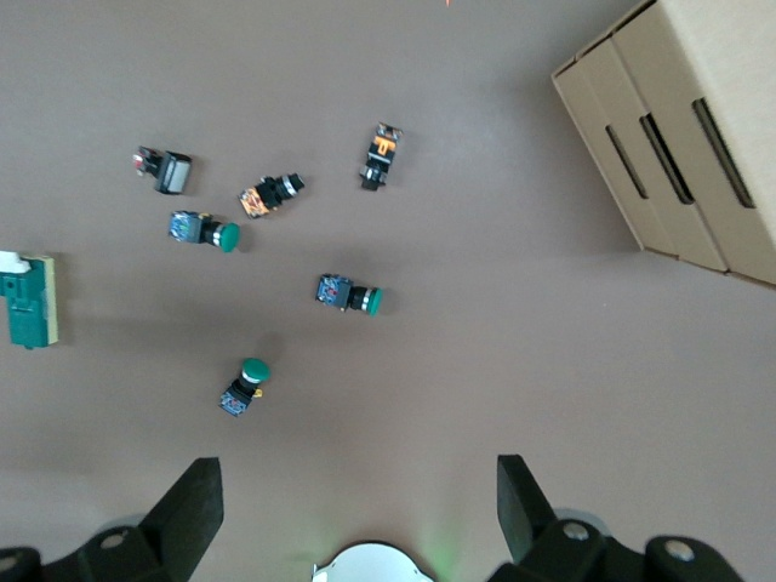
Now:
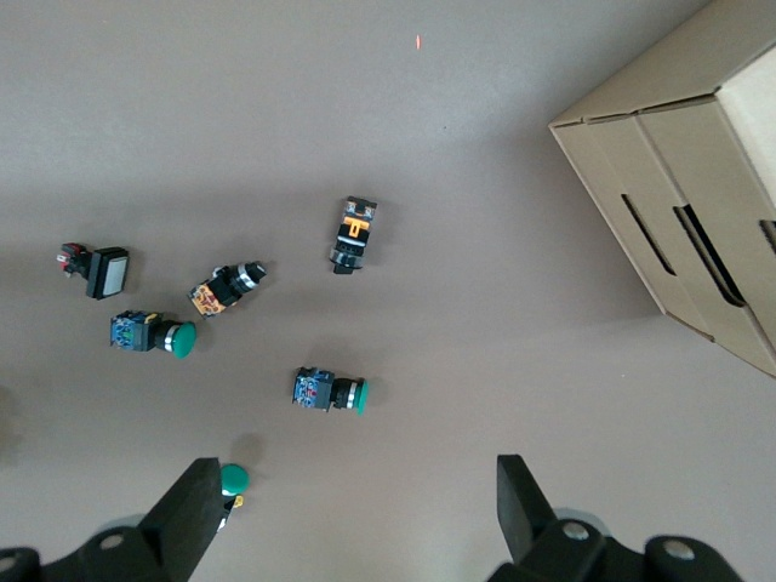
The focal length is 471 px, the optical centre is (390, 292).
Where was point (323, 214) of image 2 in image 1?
[356, 138]
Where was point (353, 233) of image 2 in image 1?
[381, 151]
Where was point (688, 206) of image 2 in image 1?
[649, 114]
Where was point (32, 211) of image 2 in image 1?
[117, 118]
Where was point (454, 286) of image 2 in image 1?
[462, 210]
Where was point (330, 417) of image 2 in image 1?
[346, 317]
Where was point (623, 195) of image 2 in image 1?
[607, 128]
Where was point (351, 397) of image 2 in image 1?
[365, 299]
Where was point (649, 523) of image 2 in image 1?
[622, 450]
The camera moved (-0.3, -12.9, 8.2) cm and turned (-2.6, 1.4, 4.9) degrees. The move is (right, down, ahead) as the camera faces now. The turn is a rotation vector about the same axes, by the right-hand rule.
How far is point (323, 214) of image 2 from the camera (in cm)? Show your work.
In image 1: (356, 138)
Lens distortion: small
Corrected for the turn = (356, 138) rotated by (2.6, -1.4, -4.9) degrees = (330, 118)
Shift in y = 118 - 214 = -96 px
Pixels from centre = 118 - 292 = -174 px
Depth = (focal length * move down - pixels from centre * move ahead) / shift = (471 * (-12.9) - (-174) * 8.2) / (-96) = (-6075.9 - (-1426.8)) / (-96) = -4649.1 / (-96) = 48.4 cm
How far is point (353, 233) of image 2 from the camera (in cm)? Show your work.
In image 1: (381, 151)
Lens distortion: small
Corrected for the turn = (381, 151) rotated by (2.6, -1.4, -4.9) degrees = (356, 129)
Shift in y = 129 - 233 = -104 px
Pixels from centre = 129 - 292 = -163 px
Depth = (focal length * move down - pixels from centre * move ahead) / shift = (471 * (-12.9) - (-163) * 8.2) / (-104) = (-6075.9 - (-1336.6)) / (-104) = -4739.3 / (-104) = 45.6 cm
